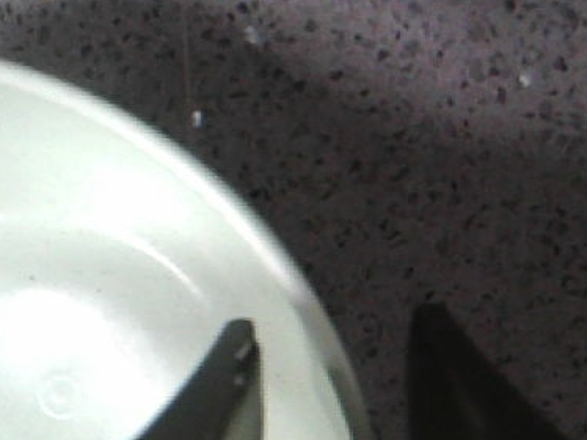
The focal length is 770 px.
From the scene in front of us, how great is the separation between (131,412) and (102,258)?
3.3cm

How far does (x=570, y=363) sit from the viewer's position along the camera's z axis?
15.2cm

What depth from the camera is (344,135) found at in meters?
0.151

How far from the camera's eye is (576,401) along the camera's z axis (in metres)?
0.153

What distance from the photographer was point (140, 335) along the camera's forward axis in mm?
160

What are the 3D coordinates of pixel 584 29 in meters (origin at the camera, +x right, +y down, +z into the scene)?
(0.055, -0.036, 0.143)

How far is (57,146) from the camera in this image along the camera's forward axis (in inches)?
5.04

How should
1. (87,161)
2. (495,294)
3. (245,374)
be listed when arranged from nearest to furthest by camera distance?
(245,374), (87,161), (495,294)

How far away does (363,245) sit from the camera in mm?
153

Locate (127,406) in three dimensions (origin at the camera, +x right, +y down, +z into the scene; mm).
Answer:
(-34, 38, 163)

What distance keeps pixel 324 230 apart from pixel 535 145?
0.044m

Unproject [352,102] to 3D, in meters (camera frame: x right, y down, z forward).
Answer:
(0.012, -0.023, 0.150)

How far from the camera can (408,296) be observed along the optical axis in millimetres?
154

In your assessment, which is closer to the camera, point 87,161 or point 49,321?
point 87,161

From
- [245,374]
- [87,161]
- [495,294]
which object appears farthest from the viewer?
[495,294]

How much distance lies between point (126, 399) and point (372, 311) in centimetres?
5.4

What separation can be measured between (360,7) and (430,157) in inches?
1.28

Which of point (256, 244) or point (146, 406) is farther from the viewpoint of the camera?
point (146, 406)

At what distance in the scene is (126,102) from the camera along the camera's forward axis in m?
0.155

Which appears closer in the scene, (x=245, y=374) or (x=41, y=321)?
(x=245, y=374)

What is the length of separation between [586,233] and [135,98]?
3.63 inches

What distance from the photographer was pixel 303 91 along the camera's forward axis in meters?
0.151

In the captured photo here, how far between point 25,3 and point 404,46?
0.248 feet
